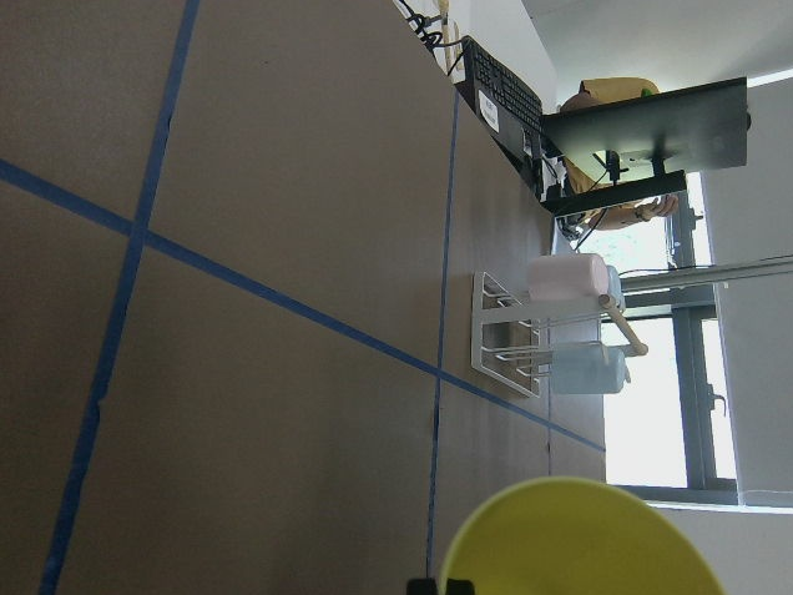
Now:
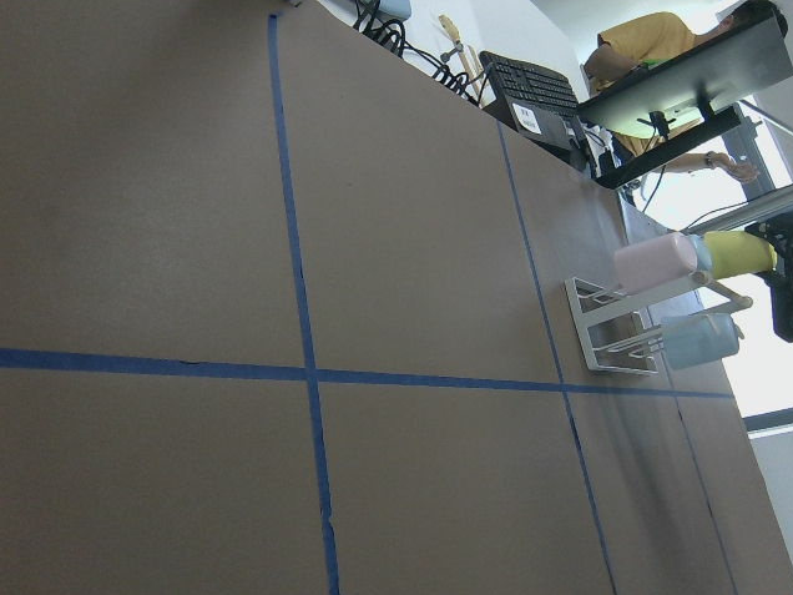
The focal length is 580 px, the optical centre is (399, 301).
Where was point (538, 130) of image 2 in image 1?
[496, 128]
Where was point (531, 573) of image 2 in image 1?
[338, 546]
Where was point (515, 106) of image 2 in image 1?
[481, 95]
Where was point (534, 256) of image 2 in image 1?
[451, 235]
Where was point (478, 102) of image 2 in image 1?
[445, 73]
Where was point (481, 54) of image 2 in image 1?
[465, 37]
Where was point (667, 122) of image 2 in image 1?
[620, 170]
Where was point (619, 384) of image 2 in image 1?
[497, 394]
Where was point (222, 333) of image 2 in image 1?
[32, 135]
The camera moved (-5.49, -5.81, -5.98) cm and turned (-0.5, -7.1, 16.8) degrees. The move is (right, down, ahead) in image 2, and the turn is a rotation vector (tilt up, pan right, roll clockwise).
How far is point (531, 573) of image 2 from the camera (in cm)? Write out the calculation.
Match in image 1: (338, 546)
Lens distortion: small
Corrected for the turn = (338, 546) rotated by (0.5, 7.1, -16.8) degrees = (482, 537)
Shift in x = 482 - 531 = -49 px
Pixels from centre = 482 - 399 = 83 px
Depth = (focal length × move right - pixels from centre × move ahead) / shift = (580 × (-5.49) - 83 × (-5.98)) / (-49) = (-3184.2 - (-496.34)) / (-49) = -2687.86 / (-49) = 54.9 cm
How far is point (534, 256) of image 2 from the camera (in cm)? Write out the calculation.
Match in image 1: (451, 235)
Lens distortion: small
Corrected for the turn = (451, 235) rotated by (0.5, 7.1, -16.8) degrees = (501, 206)
Shift in y = 206 - 256 = -50 px
Pixels from centre = 206 - 301 = -95 px
Depth = (focal length × move down - pixels from centre × move ahead) / shift = (580 × (-5.81) - (-95) × (-5.98)) / (-50) = (-3369.8 - 568.1) / (-50) = -3937.9 / (-50) = 78.8 cm
